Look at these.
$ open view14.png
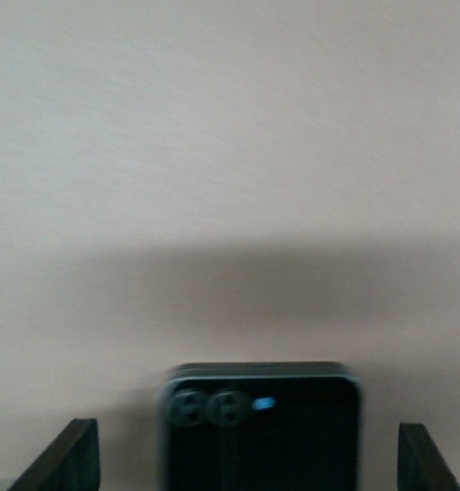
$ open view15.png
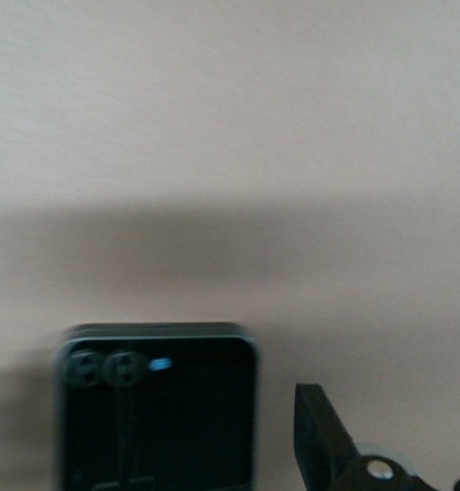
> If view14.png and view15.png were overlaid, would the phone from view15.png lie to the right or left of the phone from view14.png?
left
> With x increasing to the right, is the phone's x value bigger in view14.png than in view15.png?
yes
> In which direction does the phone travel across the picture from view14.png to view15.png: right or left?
left
